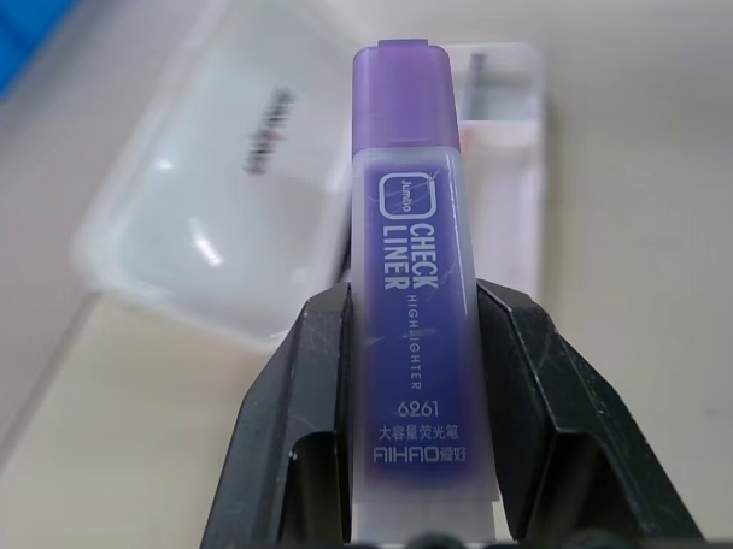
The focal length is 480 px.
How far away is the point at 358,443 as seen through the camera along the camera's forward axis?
3.03 inches

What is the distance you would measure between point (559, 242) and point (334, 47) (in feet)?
0.53

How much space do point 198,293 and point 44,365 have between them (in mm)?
112

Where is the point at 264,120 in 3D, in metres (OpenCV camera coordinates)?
(-0.047, -0.071, 0.219)

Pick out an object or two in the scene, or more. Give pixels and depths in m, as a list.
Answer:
- highlighter [411, 273]: 0.087 m

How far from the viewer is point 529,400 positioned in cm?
6.4

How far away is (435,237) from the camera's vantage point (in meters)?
0.09

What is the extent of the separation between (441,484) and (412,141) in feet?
0.21

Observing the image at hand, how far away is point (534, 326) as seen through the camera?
0.07 metres

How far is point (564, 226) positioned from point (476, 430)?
0.16 meters

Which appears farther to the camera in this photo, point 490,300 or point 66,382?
point 66,382

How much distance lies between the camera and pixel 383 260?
0.09 meters

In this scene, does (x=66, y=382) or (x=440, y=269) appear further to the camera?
(x=66, y=382)

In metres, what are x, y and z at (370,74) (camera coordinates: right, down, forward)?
(0.001, -0.045, 0.106)

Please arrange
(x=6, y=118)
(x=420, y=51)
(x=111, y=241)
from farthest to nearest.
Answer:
(x=6, y=118) > (x=111, y=241) > (x=420, y=51)

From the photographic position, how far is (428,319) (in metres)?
0.08

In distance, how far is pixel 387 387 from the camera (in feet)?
0.26

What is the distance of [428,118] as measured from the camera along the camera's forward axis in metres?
0.10
